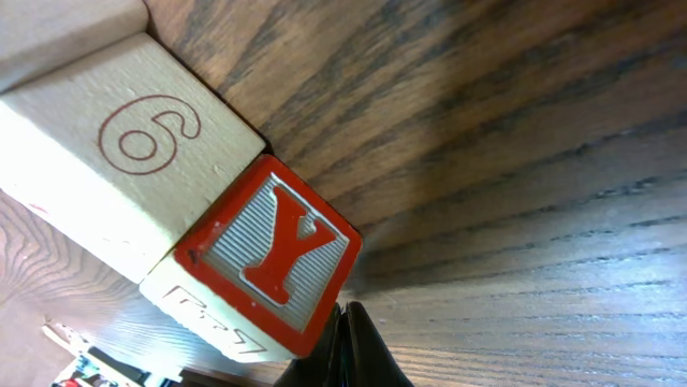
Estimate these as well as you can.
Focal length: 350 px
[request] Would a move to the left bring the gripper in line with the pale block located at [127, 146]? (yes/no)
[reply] yes
